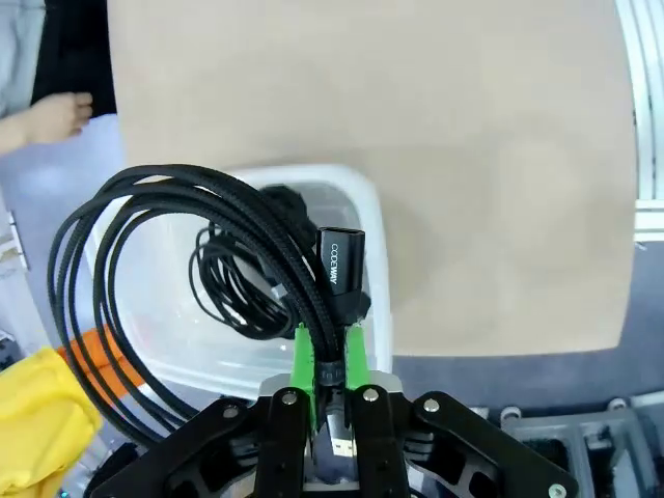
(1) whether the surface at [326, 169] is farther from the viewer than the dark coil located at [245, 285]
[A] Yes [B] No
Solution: B
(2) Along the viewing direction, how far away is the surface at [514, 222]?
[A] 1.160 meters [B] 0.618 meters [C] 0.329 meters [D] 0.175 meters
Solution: C
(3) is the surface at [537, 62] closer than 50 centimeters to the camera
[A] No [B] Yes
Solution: B
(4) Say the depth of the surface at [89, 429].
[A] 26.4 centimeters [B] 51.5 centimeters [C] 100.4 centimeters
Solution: C
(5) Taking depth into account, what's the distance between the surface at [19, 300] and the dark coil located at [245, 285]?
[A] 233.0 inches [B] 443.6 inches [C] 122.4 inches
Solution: C
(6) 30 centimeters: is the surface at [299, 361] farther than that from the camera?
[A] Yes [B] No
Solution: B
